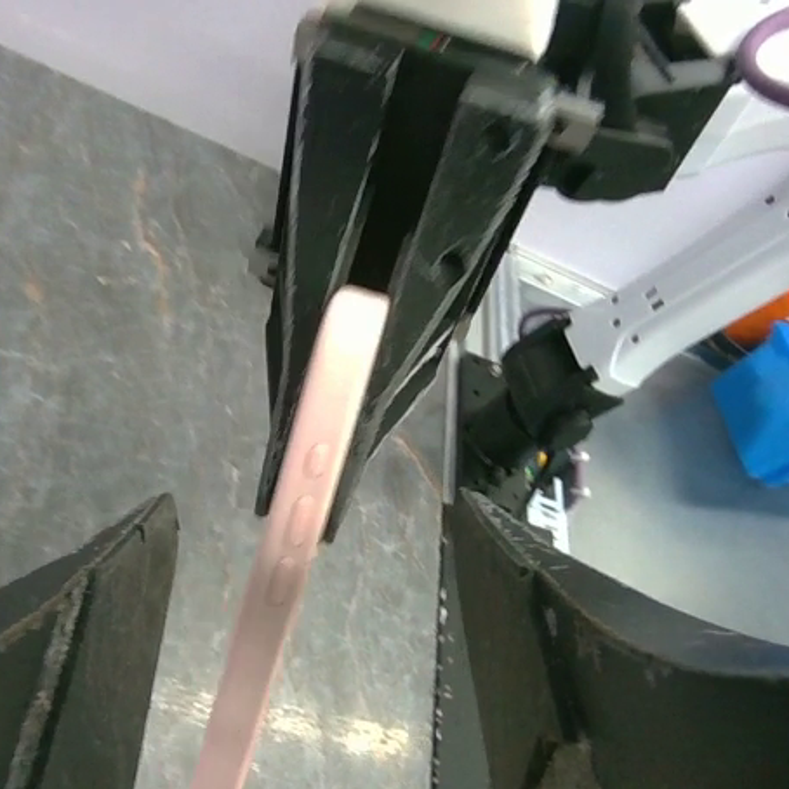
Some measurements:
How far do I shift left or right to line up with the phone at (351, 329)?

right: 0.8 centimetres

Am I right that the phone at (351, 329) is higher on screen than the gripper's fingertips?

yes

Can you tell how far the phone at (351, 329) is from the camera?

14.1 centimetres

